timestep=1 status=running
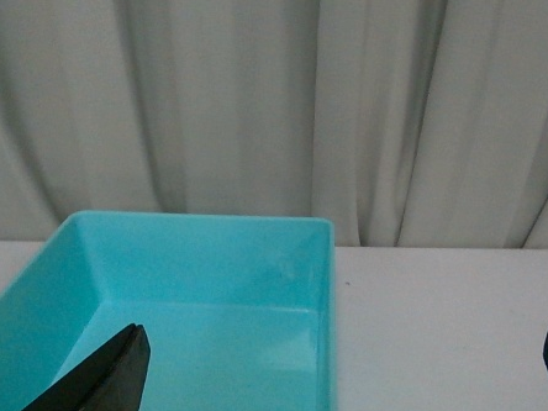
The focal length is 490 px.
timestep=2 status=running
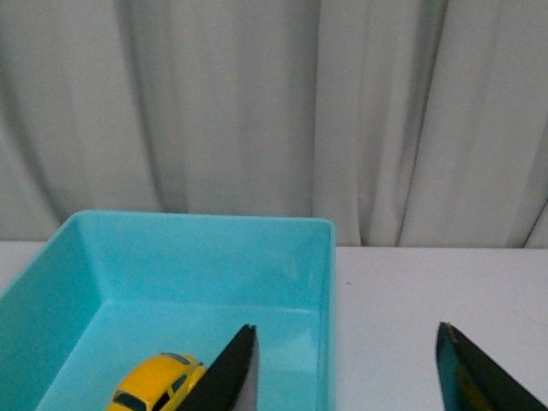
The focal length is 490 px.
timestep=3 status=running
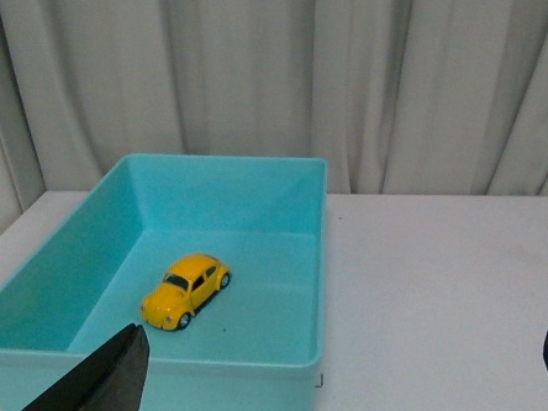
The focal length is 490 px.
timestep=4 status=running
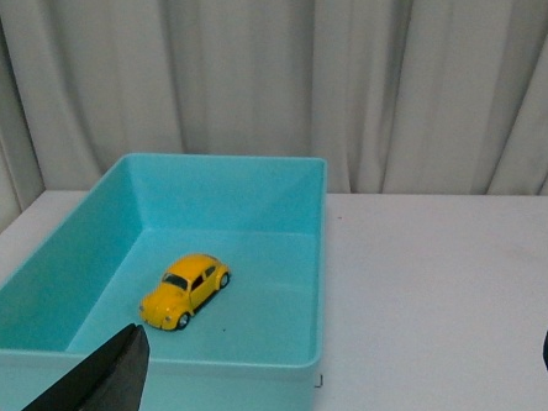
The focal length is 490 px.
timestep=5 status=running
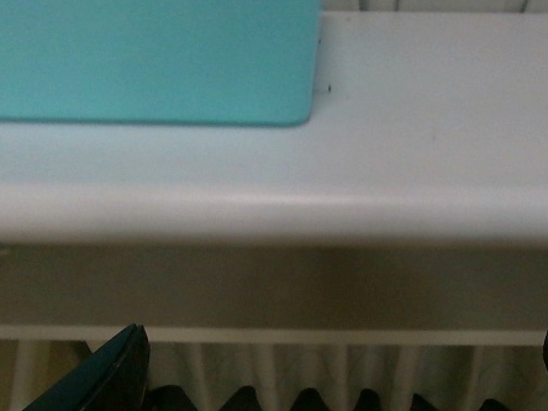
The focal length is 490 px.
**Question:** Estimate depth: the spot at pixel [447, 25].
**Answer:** About 53.1 centimetres

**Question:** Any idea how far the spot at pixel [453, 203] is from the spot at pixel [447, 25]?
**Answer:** About 38.4 centimetres

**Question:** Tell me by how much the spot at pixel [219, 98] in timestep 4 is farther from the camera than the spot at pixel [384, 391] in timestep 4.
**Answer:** About 21.9 centimetres

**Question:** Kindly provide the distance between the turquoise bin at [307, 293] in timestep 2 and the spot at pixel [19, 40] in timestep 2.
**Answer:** About 37.0 centimetres

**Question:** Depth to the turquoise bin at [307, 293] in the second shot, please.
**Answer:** About 47.9 centimetres

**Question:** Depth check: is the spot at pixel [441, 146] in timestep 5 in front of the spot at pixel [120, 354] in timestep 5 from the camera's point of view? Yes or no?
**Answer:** No

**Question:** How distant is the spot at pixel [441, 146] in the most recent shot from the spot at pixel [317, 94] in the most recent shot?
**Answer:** About 9.2 centimetres

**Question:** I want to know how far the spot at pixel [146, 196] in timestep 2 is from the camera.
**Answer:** About 55.3 centimetres

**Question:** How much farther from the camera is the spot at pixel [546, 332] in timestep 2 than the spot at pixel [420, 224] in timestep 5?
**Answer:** 24.9 centimetres

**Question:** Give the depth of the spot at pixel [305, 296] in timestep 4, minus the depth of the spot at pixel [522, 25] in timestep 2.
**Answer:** 7.2 centimetres

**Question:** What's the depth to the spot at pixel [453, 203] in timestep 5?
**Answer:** About 21.7 centimetres

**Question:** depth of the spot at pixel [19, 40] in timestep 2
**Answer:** About 48.7 centimetres

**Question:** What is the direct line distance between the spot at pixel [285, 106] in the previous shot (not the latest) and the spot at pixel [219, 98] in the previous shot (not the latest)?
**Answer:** About 8.4 centimetres

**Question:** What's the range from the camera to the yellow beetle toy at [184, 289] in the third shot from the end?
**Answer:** About 45.3 centimetres

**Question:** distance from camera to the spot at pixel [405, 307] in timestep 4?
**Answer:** About 49.5 centimetres

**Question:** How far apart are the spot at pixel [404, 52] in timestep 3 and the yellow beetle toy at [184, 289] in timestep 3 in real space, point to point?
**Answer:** About 36.9 centimetres

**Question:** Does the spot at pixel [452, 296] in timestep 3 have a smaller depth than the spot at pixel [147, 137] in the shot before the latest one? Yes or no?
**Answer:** Yes

